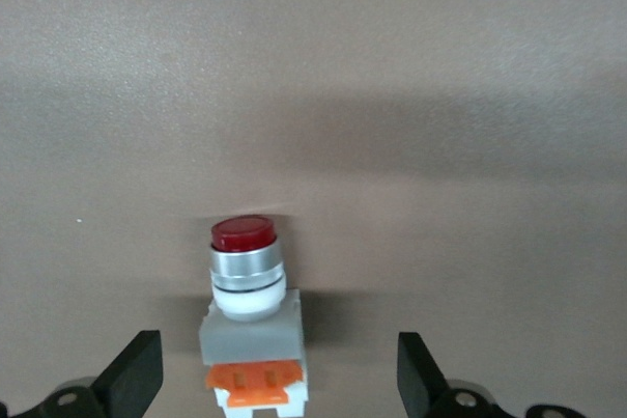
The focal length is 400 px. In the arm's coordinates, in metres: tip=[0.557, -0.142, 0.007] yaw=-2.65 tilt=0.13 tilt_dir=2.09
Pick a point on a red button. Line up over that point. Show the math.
Red button: pixel (245, 233)
Where the gripper would land: (279, 354)
Gap right in the picture ~ -0.009 m
Gap up in the picture ~ 0.055 m
Picture right, in the arm's axes = (cos(yaw), sin(yaw)) = (cos(-2.65), sin(-2.65)) = (-0.882, -0.472)
Picture up, in the arm's axes = (-sin(yaw), cos(yaw)) = (0.472, -0.882)
Move = gap right * picture right + gap up * picture up = -0.009 * (-0.882, -0.472) + 0.055 * (0.472, -0.882) = (0.034, -0.044) m
Goal = tip + move = (0.557, -0.142) + (0.034, -0.044) = (0.591, -0.186) m
Distance to move = sqrt(0.034**2 + (-0.044)**2) = 0.056 m
Lined up before moving (within 0.02 m)? 0.056 >= 0.02, so no
